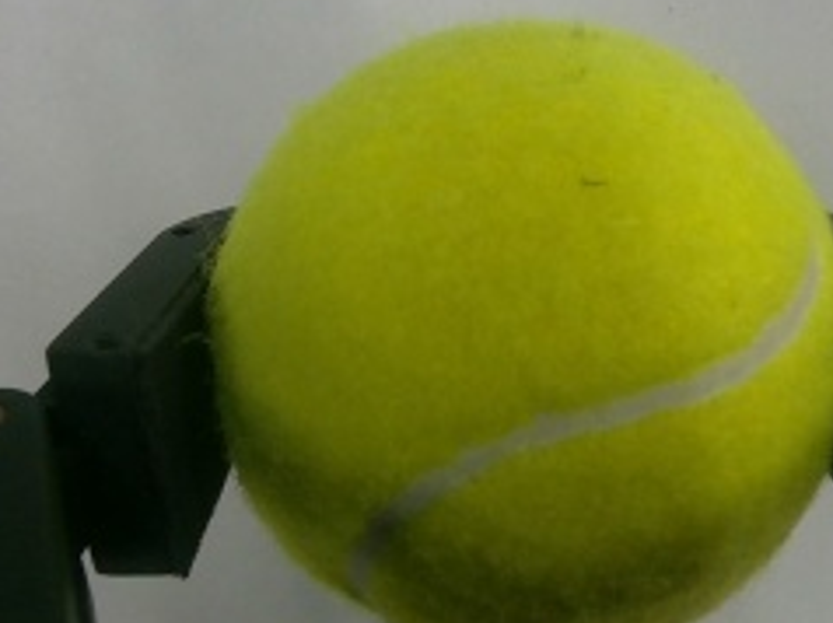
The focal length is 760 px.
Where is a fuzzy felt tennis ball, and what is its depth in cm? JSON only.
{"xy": [533, 344], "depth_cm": 6.4}
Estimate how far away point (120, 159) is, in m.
0.162
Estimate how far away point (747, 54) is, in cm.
15.6
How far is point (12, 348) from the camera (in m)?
0.165
